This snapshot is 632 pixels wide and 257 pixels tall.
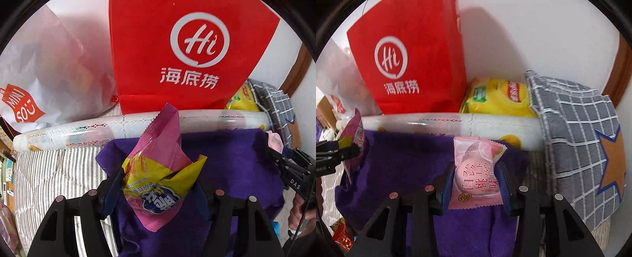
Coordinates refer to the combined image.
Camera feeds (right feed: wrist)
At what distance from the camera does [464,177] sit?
3.76 inches

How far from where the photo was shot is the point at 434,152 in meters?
0.193

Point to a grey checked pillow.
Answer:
[582,138]

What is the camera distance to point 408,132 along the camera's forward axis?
190mm

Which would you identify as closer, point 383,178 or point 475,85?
point 383,178

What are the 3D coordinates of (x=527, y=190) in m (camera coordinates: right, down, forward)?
(0.034, 0.037, 0.070)

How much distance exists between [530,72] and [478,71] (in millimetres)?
140

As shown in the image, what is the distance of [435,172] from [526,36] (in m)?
0.325

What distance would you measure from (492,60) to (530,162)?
0.233 m

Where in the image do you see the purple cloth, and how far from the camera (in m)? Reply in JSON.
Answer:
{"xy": [405, 158], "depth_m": 0.193}

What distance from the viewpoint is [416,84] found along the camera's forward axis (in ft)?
0.587

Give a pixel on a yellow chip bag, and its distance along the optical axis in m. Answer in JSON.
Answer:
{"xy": [498, 99], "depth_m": 0.227}

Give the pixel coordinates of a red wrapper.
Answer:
[342, 237]

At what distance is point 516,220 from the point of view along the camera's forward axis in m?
0.111

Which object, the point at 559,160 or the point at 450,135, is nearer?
the point at 559,160

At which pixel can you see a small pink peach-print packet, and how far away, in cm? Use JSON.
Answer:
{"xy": [476, 170], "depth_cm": 9.9}

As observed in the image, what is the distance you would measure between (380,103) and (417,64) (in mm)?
172

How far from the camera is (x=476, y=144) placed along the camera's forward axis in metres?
0.111

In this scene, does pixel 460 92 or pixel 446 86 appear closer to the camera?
pixel 446 86

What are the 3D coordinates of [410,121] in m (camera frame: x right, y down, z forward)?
(-0.115, -0.024, 0.188)

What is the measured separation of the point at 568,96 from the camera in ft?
0.624

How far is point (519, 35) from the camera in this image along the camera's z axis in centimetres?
18.5
